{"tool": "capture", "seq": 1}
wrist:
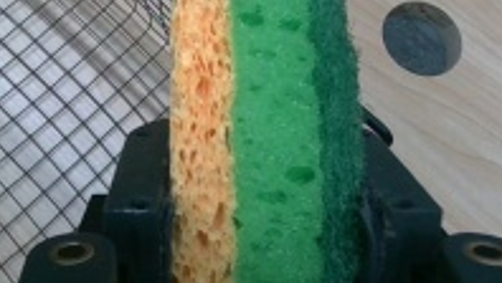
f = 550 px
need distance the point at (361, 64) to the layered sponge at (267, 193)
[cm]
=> ~26.0 cm
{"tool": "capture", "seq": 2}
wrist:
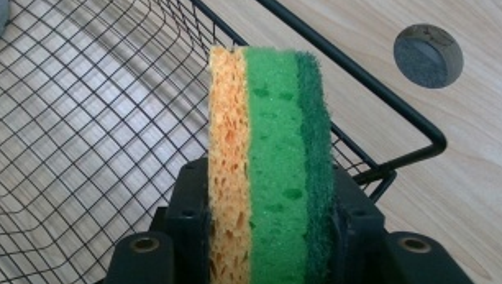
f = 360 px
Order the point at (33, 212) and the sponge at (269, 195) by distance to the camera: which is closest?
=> the sponge at (269, 195)
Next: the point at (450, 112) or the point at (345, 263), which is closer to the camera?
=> the point at (345, 263)
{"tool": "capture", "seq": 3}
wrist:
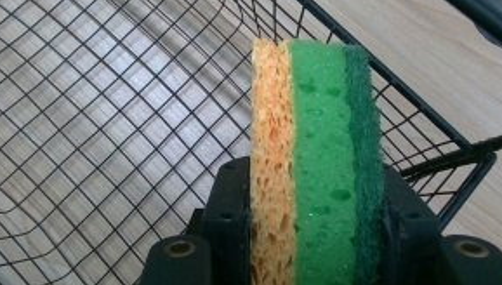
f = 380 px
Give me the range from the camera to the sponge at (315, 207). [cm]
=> ~7.4 cm
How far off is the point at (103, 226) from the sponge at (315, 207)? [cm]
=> ~13.4 cm
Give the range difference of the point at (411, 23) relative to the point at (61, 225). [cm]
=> ~2.8 cm
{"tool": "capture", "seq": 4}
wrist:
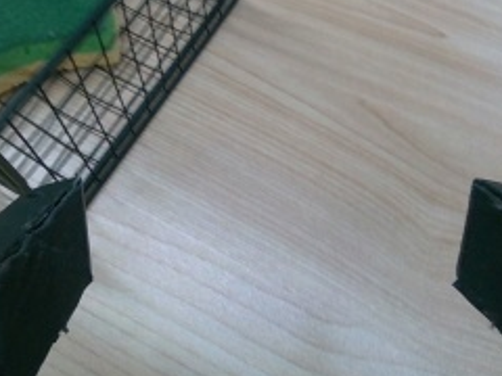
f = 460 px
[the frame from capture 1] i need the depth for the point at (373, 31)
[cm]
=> ~33.1 cm
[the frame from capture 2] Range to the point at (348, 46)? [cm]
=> ~25.1 cm
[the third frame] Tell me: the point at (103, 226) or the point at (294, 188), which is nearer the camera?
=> the point at (294, 188)
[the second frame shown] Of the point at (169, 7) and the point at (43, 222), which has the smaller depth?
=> the point at (43, 222)
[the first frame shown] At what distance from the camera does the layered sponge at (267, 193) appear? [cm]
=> ~7.6 cm
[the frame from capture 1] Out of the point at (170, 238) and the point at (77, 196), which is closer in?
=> the point at (170, 238)
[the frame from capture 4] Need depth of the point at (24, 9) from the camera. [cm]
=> ~18.8 cm
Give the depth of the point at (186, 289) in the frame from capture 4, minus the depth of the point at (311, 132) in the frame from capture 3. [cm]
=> 9.9 cm
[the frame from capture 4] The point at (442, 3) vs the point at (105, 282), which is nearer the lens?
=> the point at (105, 282)
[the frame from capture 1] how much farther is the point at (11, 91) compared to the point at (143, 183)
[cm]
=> ~19.9 cm
